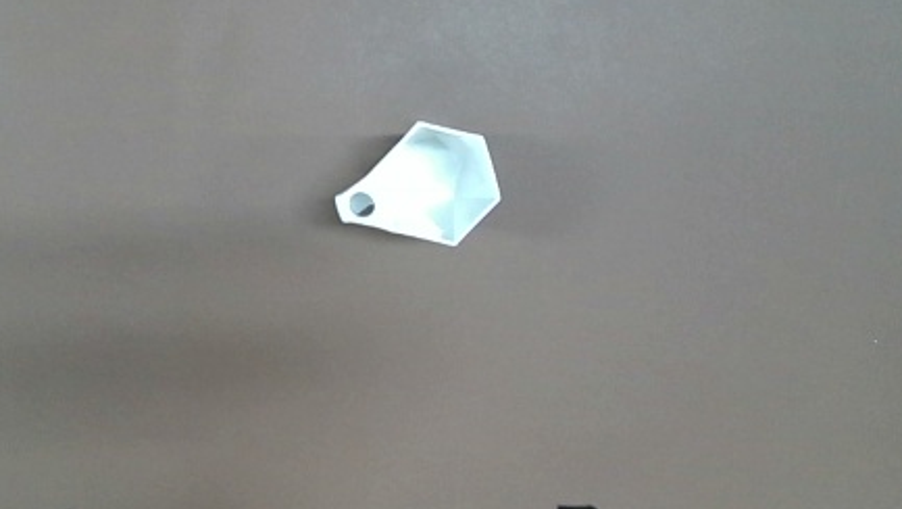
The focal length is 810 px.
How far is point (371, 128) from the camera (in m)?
0.634
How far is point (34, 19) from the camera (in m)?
0.622
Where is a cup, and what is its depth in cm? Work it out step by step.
Position in the image: (423, 190)
Opposite edges: (372, 169), (500, 199)
Span in pixels = √((500 - 372)² + (199 - 169)²) = 131 px
Actual span ≈ 9.8 cm
Distance = focal length · actual span / span in pixels = 810 · 9.8 / 131 = 60.6 cm
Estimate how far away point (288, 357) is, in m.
0.664
